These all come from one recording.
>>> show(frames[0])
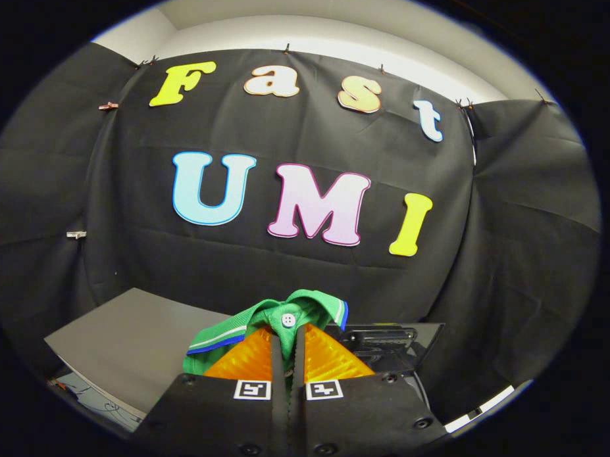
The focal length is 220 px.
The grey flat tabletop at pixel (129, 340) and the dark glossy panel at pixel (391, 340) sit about 54.1 centimetres from each other.
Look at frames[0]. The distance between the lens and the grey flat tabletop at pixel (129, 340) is 21.8 centimetres.
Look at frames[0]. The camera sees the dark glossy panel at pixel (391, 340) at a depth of 41.1 centimetres.
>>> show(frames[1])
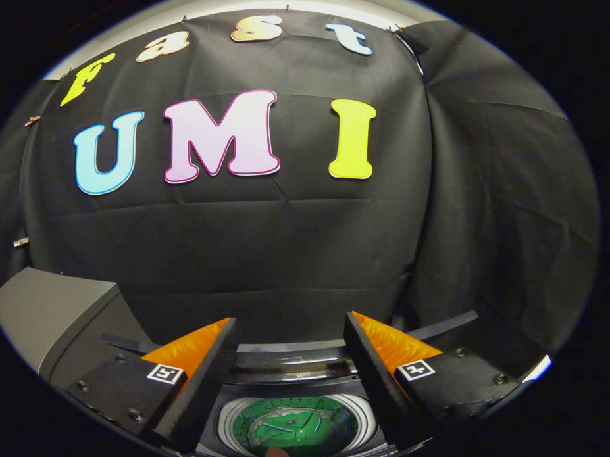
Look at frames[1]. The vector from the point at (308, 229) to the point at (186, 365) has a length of 60.5 centimetres.
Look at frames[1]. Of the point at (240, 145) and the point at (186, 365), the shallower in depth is the point at (186, 365).
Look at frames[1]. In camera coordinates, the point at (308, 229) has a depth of 67.0 centimetres.
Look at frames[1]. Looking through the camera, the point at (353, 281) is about 74.6 centimetres away.
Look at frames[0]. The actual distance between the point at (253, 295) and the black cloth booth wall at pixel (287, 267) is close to 19.8 centimetres.
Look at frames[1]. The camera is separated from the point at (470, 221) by 55.2 centimetres.
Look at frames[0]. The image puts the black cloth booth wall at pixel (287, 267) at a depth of 82.2 centimetres.
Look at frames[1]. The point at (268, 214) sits 63.5 centimetres from the camera.
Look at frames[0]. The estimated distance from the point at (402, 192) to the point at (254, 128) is 66.8 centimetres.
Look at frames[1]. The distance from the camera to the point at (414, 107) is 64.4 centimetres.
